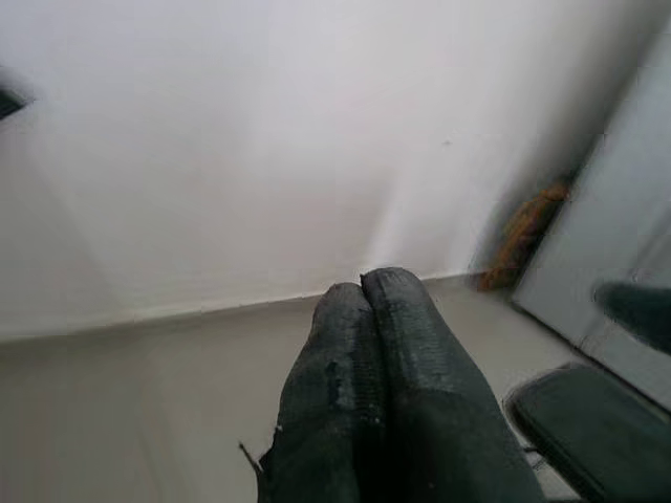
The camera sees the spot at column 108, row 165 at a depth of 84.8 centimeters.
The depth at the spot at column 87, row 255 is 91.7 centimeters.
Measured from the camera, the spot at column 194, row 41 is 80.8 centimeters away.
